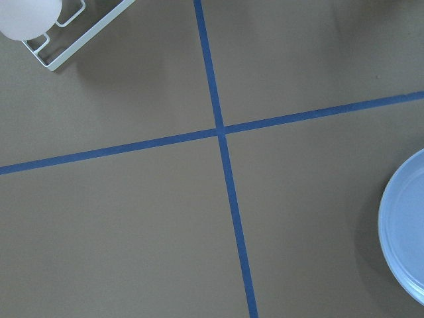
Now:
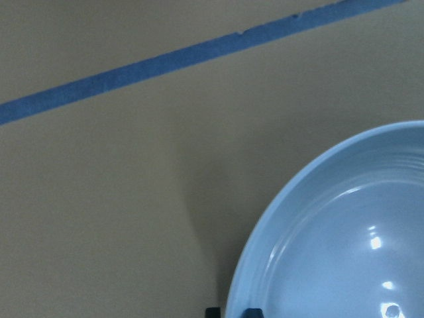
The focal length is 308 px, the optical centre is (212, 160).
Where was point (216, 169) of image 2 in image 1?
[390, 150]
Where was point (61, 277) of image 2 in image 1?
[318, 184]
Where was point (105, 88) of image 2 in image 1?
[347, 110]
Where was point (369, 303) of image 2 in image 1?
out of view
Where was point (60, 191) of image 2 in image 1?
[323, 148]
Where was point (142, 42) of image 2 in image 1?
[364, 94]
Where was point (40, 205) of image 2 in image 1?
[314, 153]
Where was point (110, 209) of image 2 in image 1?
[342, 159]
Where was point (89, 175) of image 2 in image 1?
[336, 144]
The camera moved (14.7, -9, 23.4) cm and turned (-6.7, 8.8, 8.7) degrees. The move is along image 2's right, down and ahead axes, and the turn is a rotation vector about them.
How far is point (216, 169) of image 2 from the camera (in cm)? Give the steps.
In image 1: (390, 150)
Lens distortion: small
Without the rotation = (390, 150) rotated by (6.7, -8.8, -8.7) degrees = (328, 94)
Shift in x = 328 - 216 = 112 px
Pixels from centre = 328 - 212 = 116 px
Depth = (focal length * move right - pixels from centre * move ahead) / shift = (308 * 14.7 - 116 * 23.4) / 112 = (4527.6 - 2714.4) / 112 = 1813.2 / 112 = 16.2 cm
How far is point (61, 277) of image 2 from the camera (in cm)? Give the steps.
In image 1: (318, 184)
Lens distortion: small
Without the rotation = (318, 184) rotated by (6.7, -8.8, -8.7) degrees = (267, 136)
Shift in x = 267 - 61 = 206 px
Pixels from centre = 267 - 212 = 55 px
Depth = (focal length * move right - pixels from centre * move ahead) / shift = (308 * 14.7 - 55 * 23.4) / 206 = (4527.6 - 1287) / 206 = 3240.6 / 206 = 15.7 cm
